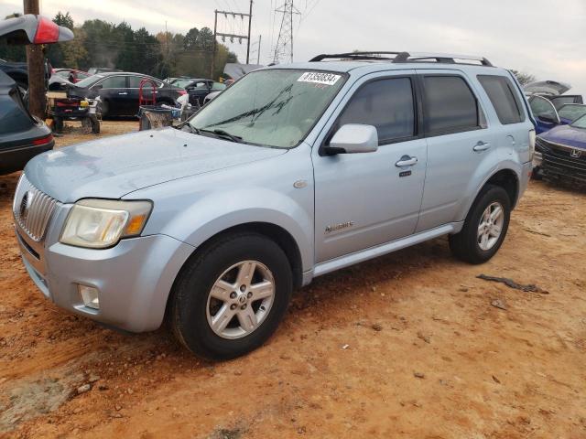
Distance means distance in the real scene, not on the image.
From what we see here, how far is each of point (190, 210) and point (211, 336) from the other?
753 millimetres

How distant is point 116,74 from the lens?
1579cm

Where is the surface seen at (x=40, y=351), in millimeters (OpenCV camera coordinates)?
(-1523, 799, 3057)

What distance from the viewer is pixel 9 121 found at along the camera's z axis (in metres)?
5.72

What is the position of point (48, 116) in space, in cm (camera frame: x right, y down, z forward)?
(-612, -258, 1266)

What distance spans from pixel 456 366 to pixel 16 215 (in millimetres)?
2899

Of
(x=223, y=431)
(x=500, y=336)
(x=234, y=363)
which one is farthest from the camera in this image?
(x=500, y=336)

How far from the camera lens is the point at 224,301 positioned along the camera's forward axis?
2.93 meters

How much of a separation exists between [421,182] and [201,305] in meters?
2.04

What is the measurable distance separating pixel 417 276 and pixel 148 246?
2.76 metres

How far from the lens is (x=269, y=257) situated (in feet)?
9.95

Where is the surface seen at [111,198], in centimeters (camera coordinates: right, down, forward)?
(-93, -10, 258)

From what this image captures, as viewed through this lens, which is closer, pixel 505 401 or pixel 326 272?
pixel 505 401

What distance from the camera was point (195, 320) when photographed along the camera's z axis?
2.79m

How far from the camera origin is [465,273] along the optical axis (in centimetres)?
475

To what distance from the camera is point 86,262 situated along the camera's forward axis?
2.53 meters

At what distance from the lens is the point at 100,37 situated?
73.9m

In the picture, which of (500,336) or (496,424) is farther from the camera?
(500,336)

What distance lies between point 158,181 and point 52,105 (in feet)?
36.2

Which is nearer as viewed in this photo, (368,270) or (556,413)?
(556,413)

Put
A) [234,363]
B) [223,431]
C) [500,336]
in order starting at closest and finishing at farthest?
[223,431] < [234,363] < [500,336]

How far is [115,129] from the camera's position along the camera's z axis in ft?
45.6

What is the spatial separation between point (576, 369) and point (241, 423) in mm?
2198
